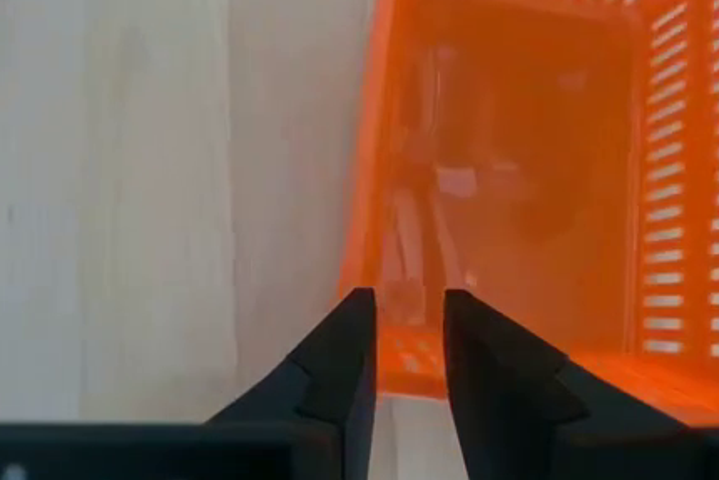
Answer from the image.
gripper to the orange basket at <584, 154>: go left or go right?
Confirmed: right.
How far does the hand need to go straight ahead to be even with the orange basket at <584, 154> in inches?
3.7 inches in the pointing direction.
